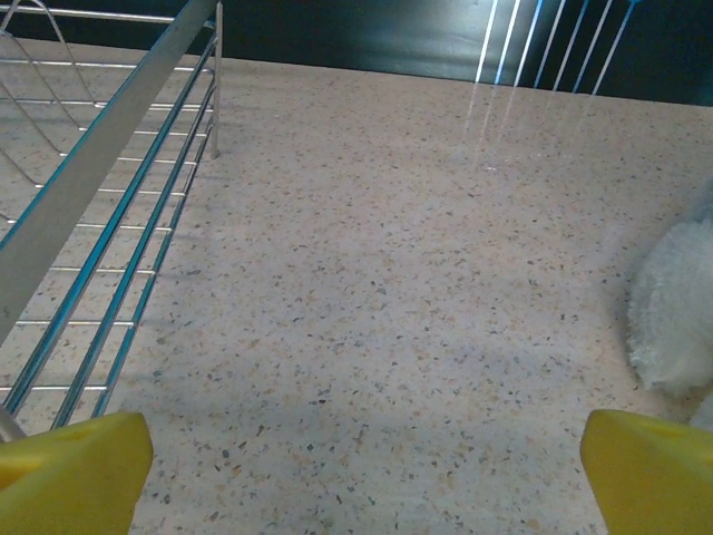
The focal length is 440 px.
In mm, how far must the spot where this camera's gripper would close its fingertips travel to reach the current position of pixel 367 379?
103

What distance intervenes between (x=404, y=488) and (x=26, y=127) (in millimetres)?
369

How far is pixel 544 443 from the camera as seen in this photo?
0.18 meters

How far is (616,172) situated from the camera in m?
0.32

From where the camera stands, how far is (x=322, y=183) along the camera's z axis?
0.967 ft

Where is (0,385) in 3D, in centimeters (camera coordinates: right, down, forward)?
(-15.4, 4.9, 18.6)

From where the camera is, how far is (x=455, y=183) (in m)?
0.30

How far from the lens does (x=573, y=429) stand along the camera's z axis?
7.20 inches

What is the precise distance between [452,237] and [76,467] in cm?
22.4

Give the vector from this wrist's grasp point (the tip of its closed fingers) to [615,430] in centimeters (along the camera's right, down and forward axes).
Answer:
(4.7, -0.4, -1.1)

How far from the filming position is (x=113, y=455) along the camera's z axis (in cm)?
8.1

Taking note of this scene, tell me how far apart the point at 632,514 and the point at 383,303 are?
0.508ft

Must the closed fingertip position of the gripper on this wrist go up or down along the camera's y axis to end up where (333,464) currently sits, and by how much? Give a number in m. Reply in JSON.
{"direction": "down", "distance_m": 0.040}

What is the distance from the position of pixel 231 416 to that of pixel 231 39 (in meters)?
0.38

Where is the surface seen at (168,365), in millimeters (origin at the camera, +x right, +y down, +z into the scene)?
(-85, 42, 196)

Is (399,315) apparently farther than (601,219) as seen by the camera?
No

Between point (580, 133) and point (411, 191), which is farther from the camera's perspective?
point (580, 133)

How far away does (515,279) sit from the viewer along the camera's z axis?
242 mm

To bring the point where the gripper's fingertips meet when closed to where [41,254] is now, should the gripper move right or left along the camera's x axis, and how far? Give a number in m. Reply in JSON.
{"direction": "left", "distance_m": 0.077}

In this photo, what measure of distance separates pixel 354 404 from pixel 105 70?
39.9 centimetres

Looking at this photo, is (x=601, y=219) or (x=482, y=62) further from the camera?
(x=482, y=62)

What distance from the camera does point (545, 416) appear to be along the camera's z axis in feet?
0.61

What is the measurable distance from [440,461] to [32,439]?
5.46 inches

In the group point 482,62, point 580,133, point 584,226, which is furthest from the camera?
point 482,62

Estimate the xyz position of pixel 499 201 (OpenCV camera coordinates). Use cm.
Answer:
(9.4, -4.7, 29.0)

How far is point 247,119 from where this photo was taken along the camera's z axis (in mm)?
350

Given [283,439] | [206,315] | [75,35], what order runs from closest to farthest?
[283,439], [206,315], [75,35]
